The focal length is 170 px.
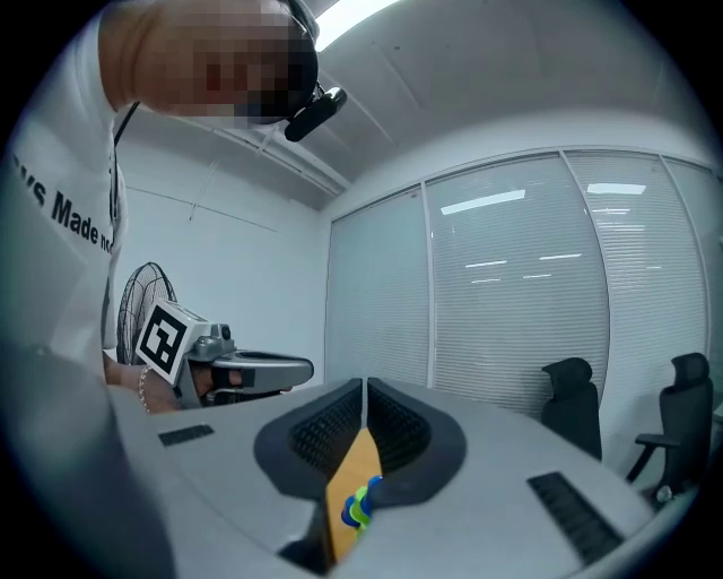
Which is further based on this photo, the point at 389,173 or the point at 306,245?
the point at 306,245

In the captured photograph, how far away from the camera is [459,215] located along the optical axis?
101.3cm

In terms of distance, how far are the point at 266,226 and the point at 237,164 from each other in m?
0.786

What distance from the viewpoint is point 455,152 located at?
1033 millimetres

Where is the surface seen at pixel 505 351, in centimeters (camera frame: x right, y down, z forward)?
(79.7, 32.6, 76.7)

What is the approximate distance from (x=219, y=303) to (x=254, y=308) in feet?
1.030

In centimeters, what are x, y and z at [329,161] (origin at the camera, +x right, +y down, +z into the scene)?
(-44.9, -173.6, 189.7)

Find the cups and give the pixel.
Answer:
(358, 502)

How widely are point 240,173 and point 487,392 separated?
278.0 centimetres

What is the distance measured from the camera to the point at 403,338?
3.885 ft

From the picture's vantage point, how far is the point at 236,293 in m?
1.317

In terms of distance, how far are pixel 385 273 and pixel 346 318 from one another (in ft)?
1.834

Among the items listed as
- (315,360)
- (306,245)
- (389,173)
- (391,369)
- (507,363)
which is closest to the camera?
(507,363)

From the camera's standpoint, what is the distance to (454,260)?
39.99 inches

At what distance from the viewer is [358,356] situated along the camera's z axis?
1415 millimetres

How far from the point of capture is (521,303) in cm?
74.3

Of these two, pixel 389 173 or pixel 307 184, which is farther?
pixel 307 184

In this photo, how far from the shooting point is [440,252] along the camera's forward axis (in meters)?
1.084
